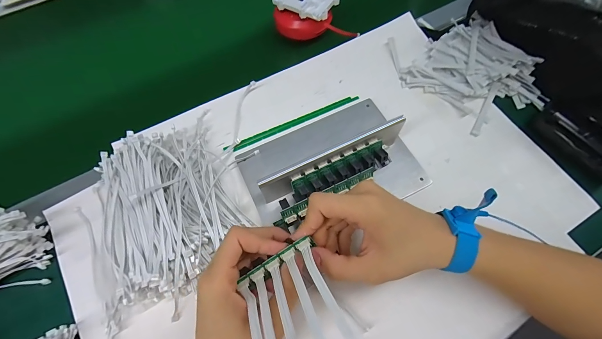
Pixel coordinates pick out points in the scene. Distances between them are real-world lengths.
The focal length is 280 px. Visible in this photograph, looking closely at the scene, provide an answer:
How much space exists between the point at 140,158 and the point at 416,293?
1.090ft

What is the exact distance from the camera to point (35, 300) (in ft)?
0.958

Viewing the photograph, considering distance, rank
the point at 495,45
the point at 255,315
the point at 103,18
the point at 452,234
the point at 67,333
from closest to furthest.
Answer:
the point at 255,315
the point at 452,234
the point at 67,333
the point at 495,45
the point at 103,18

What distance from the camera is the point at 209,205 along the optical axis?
0.307 meters

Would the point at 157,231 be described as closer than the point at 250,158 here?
Yes

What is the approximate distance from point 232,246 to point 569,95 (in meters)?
0.451

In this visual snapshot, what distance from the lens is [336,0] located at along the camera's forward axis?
0.405 m

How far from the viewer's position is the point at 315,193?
0.752 ft

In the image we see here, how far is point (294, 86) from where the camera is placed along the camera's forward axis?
1.305 feet

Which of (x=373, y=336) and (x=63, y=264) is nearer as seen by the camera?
(x=373, y=336)

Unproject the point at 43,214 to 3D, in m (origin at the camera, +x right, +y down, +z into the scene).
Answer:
(-0.307, 0.053, 0.329)

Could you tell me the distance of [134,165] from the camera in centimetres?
31.0

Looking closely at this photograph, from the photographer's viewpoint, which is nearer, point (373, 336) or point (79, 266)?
point (373, 336)

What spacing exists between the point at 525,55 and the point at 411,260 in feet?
1.119

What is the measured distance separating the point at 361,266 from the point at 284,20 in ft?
1.219

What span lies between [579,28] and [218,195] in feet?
1.497

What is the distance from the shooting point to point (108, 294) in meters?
0.282

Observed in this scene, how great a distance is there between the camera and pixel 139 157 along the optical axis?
0.313 meters

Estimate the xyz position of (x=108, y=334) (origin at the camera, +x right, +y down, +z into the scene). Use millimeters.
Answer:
(-192, 164, 275)

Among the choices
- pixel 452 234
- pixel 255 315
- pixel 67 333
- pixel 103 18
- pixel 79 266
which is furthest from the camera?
pixel 103 18

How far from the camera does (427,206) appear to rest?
0.328 metres

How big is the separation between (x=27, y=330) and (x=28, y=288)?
0.042 meters

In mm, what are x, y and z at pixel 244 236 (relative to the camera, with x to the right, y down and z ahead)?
(-47, 56, 231)
